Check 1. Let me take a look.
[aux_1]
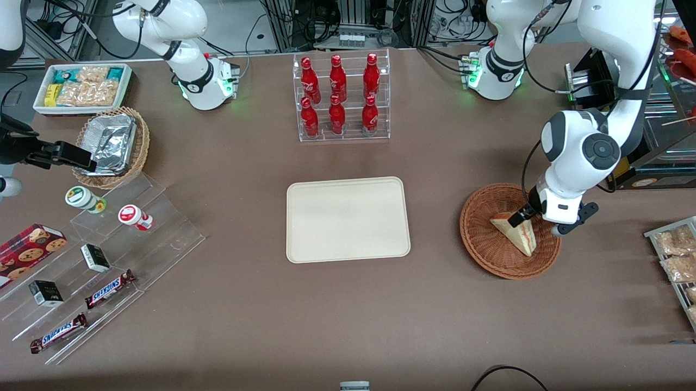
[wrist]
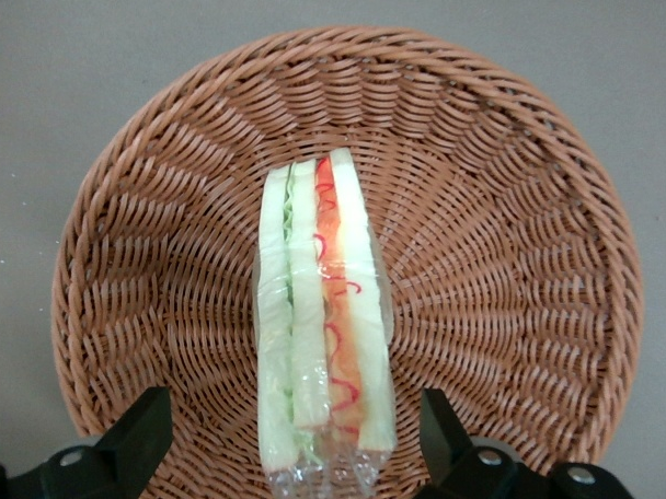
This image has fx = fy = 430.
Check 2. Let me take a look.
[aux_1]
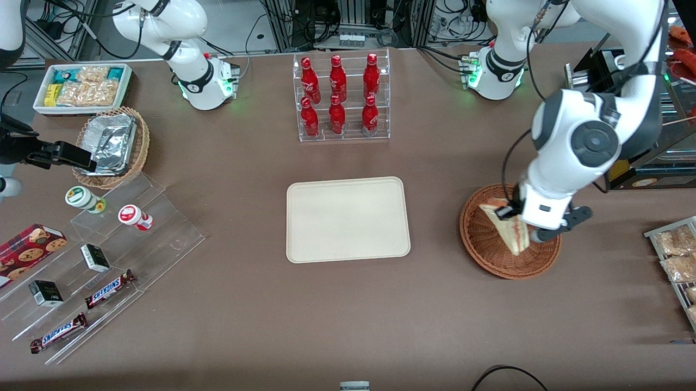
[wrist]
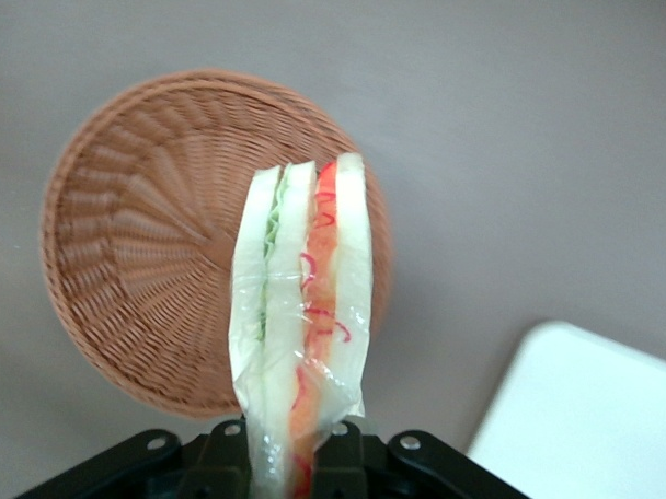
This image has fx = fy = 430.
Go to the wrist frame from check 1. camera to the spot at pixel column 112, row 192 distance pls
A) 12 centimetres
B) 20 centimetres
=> B)
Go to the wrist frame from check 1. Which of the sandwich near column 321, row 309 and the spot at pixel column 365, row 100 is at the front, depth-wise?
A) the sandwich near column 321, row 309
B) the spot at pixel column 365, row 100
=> A)
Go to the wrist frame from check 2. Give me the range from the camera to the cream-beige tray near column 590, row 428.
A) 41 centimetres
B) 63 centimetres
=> A)
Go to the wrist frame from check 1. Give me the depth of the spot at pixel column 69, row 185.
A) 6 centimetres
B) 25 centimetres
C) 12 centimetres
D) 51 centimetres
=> B)
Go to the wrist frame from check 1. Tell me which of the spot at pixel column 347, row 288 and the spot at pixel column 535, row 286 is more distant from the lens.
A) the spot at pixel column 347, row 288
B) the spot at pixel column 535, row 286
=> B)
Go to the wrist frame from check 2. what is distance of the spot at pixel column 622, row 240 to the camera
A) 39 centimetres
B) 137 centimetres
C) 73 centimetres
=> A)
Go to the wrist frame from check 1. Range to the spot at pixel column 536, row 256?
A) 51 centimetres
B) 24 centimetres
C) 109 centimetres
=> B)
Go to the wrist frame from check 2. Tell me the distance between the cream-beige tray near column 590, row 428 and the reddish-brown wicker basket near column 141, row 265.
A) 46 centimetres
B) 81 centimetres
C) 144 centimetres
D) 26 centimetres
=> A)
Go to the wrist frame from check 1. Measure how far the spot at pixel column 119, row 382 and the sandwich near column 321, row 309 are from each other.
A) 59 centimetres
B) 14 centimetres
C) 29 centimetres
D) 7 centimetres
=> B)
